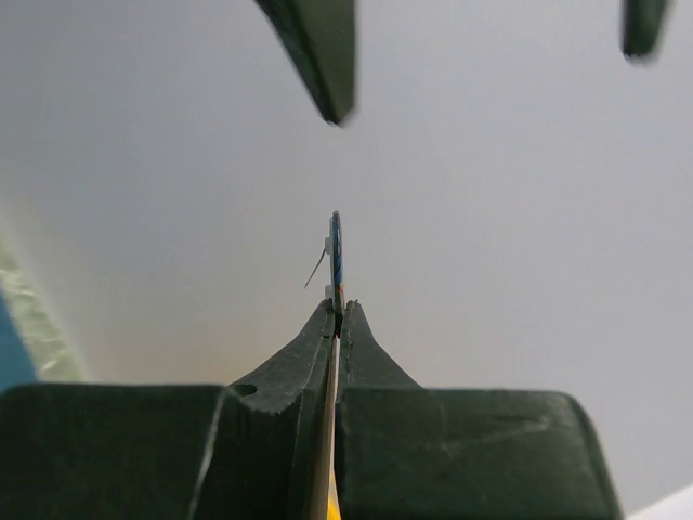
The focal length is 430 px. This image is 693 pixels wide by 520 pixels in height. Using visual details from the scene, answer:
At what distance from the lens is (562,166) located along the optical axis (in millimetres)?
607

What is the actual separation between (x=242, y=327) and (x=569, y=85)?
1.899 feet

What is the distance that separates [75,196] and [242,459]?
2.194ft

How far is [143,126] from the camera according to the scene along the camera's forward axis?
578mm

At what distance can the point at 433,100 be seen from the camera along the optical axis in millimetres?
593

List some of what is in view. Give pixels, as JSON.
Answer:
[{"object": "brooch", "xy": [336, 249]}]

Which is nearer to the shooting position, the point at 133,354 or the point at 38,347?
the point at 38,347

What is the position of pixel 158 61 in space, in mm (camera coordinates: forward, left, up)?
(569, 265, 265)

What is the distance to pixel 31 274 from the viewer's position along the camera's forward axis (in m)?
0.586

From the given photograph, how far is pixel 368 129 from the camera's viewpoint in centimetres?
59.6

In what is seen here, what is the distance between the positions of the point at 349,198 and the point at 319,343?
1.690ft

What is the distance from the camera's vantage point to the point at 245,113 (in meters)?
0.585

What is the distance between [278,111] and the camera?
0.587m

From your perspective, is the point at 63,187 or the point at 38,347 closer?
the point at 38,347

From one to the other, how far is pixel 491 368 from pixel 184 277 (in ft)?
1.552

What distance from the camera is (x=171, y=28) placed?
0.564 metres

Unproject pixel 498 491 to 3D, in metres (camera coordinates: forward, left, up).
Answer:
(0.029, -0.010, -0.016)

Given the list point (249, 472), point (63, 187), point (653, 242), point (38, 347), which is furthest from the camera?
point (653, 242)
